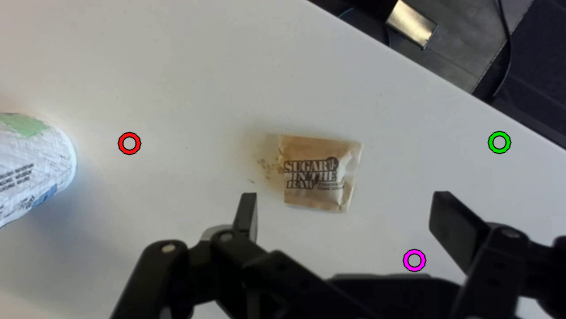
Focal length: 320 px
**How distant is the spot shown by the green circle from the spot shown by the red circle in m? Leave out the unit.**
0.247

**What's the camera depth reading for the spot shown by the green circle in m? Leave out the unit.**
0.209

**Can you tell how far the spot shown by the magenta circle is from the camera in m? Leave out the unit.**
0.234

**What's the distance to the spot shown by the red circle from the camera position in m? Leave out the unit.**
0.224

